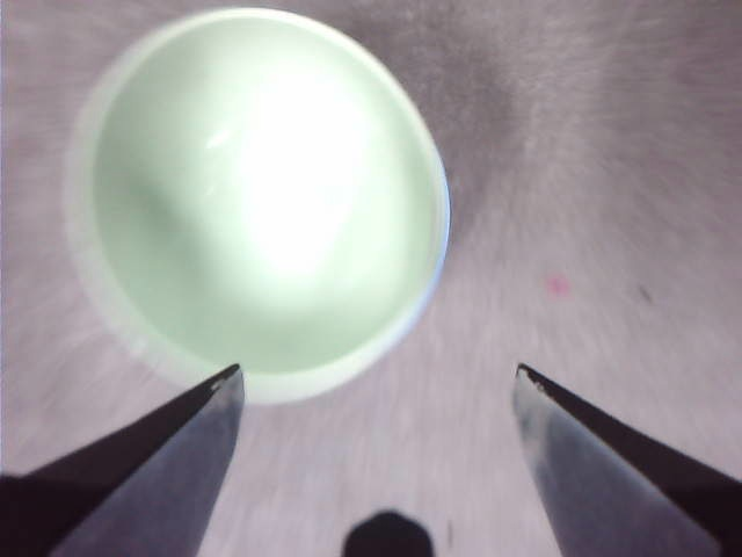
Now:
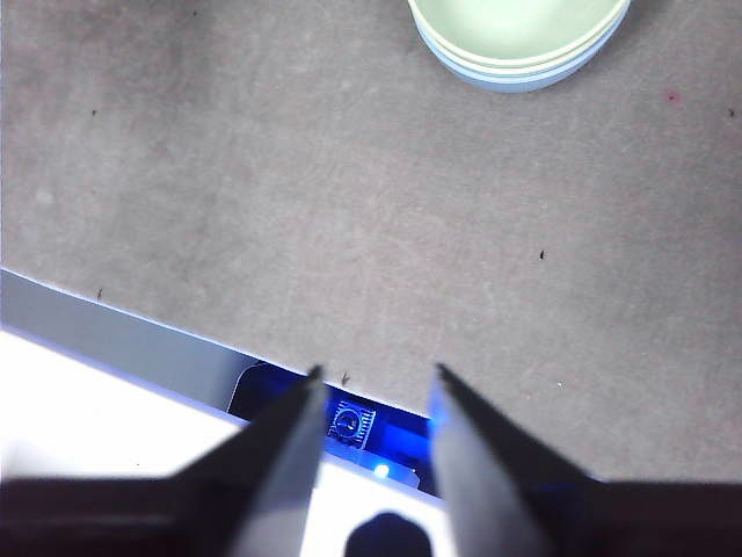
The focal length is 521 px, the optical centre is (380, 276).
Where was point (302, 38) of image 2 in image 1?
[64, 296]
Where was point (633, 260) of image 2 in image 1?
hidden
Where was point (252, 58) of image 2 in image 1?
[12, 336]
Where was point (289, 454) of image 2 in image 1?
on the gripper
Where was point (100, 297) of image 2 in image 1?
out of view
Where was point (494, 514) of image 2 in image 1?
on the gripper
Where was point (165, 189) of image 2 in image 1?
out of view
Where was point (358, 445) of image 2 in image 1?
on the gripper
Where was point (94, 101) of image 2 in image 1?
out of view
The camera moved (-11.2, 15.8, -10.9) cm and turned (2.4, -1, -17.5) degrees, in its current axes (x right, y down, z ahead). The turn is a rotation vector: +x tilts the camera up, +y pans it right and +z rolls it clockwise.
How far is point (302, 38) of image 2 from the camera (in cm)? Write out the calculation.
Match in image 1: (64, 296)
Lens distortion: small
Corrected for the turn = (64, 296) rotated by (-2.4, 1, 17.5) degrees = (82, 224)
Parallax in x = 82 - 302 = -220 px
Pixels from centre = 82 - 380 = -298 px
Depth = (focal length * move right - pixels from centre * move ahead) / parallax = (521 * (-11.2) - (-298) * (-10.9)) / (-220) = (-5835.2 - 3248.2) / (-220) = -9083.4 / (-220) = 41.3 cm
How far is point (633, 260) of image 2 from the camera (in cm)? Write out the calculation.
Match in image 1: hidden, so can't triangulate
Depth by eye ≈ 34.3 cm
